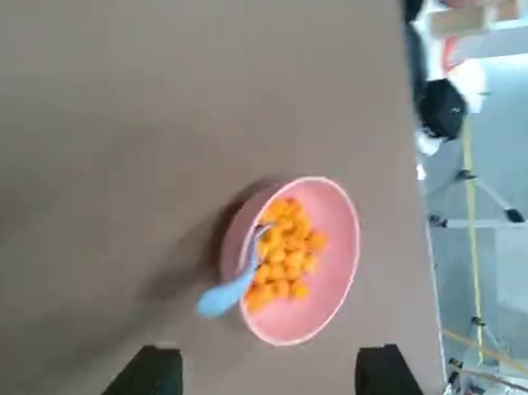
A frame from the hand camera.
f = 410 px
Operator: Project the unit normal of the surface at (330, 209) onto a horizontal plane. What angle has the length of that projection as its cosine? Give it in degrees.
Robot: 15 deg
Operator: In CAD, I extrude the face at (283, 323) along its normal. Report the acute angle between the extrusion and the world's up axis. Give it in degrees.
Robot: 70 deg
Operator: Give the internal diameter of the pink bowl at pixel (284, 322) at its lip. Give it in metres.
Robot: 0.127 metres
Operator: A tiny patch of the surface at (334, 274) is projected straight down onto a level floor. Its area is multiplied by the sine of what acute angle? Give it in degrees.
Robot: 13 deg
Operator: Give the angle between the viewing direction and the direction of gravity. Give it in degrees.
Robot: 44 deg
